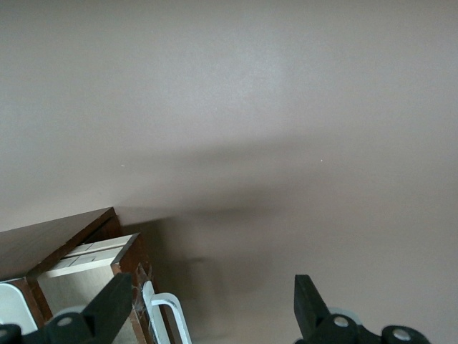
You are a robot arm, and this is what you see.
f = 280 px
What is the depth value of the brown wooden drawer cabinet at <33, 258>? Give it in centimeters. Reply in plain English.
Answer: From the viewpoint of this photo, the brown wooden drawer cabinet at <33, 258> is 32.4 cm away.
